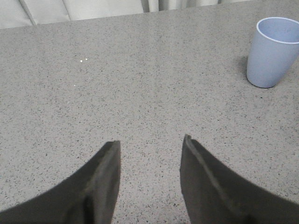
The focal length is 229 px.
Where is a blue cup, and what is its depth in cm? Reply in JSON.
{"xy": [271, 52], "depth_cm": 36.0}
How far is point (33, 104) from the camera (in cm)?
41.4
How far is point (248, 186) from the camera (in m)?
0.073
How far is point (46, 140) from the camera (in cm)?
36.2
